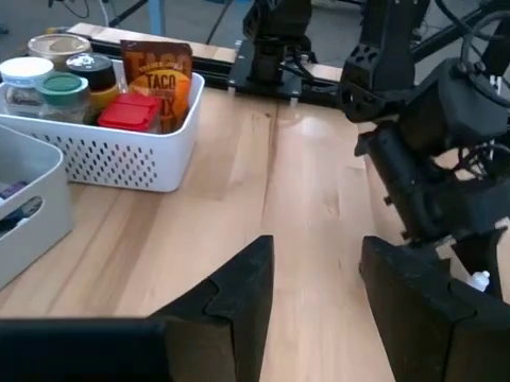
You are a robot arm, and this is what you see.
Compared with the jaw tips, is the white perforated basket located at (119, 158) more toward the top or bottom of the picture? Top
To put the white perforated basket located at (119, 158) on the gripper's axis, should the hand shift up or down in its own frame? Down
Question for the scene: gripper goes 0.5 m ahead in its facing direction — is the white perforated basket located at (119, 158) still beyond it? Nope
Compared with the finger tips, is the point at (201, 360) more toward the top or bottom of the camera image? Bottom
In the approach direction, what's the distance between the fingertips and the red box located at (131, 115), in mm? 258 mm
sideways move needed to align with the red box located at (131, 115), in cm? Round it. Left: 17 cm
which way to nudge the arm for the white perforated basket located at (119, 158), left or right Left
